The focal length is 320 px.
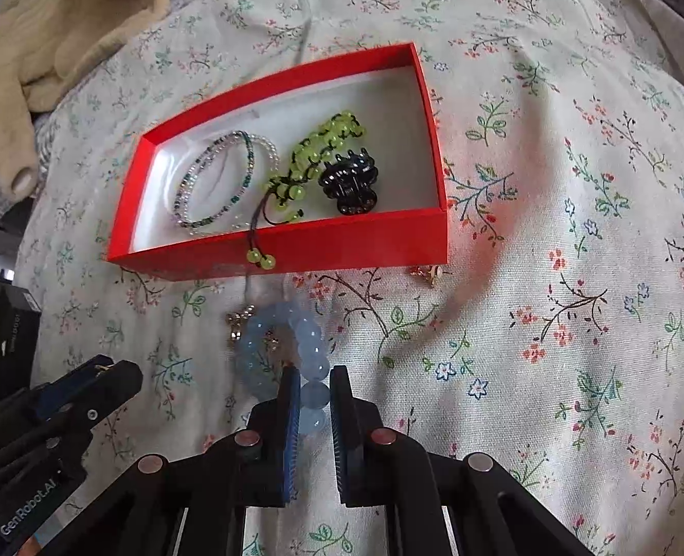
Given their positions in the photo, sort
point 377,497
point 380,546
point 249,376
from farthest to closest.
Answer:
point 249,376 → point 380,546 → point 377,497

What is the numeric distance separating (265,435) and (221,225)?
10.7 centimetres

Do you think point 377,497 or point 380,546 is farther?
point 380,546

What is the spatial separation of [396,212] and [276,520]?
0.158 m

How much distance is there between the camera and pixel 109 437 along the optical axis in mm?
172

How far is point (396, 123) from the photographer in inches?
4.89

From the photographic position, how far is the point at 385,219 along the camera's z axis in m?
0.101

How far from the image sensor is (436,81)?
174mm

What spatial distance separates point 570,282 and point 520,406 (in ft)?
0.210

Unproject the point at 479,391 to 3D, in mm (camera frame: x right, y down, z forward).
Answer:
(63, 49, 126)

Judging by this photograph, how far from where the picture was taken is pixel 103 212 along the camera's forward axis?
244 mm

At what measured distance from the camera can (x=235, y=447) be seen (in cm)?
7.0

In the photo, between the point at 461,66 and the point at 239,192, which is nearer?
the point at 239,192

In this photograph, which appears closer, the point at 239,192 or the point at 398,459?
the point at 398,459

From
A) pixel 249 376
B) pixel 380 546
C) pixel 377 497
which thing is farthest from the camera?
pixel 249 376

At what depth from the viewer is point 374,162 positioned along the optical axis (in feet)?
0.411

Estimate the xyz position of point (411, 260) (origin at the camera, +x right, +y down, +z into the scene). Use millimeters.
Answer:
(31, -8, 142)

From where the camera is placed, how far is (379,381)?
0.457ft

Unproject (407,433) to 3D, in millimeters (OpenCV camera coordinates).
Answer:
(31, 69, 129)

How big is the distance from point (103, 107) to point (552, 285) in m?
0.614

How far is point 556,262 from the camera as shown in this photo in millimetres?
128

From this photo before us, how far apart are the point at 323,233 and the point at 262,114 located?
0.312 ft

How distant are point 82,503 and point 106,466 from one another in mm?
79
